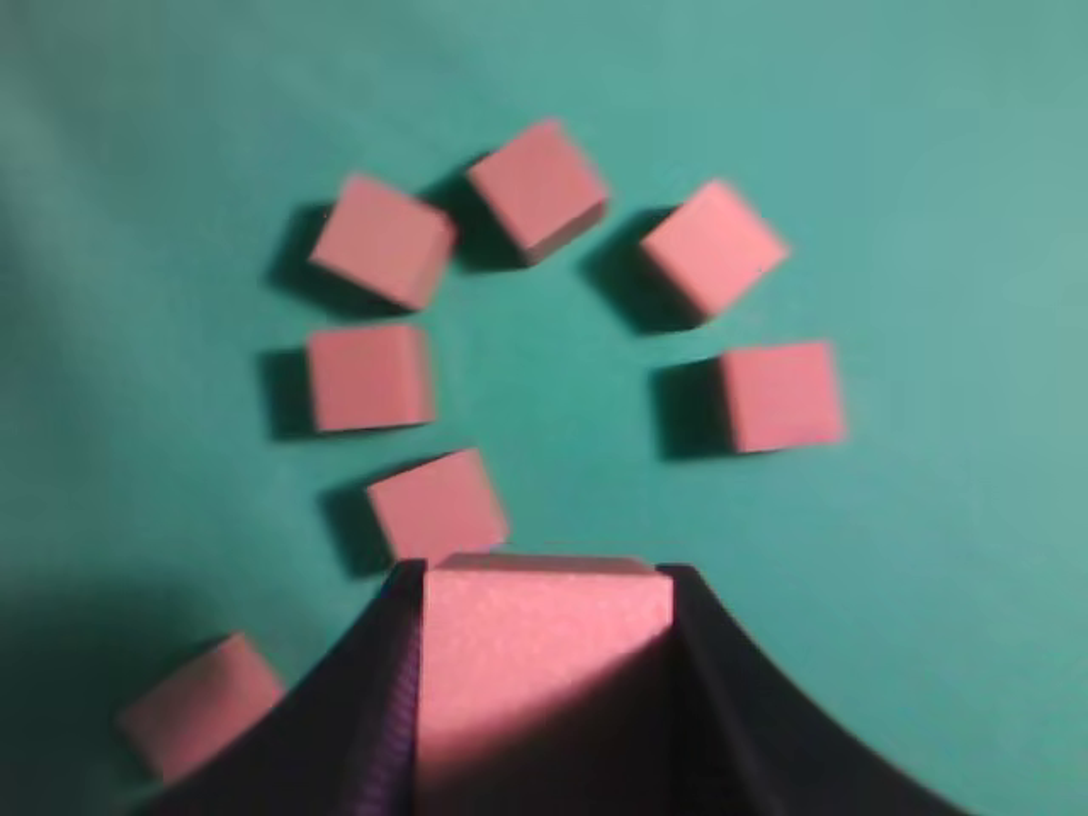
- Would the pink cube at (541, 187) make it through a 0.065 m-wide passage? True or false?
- True.
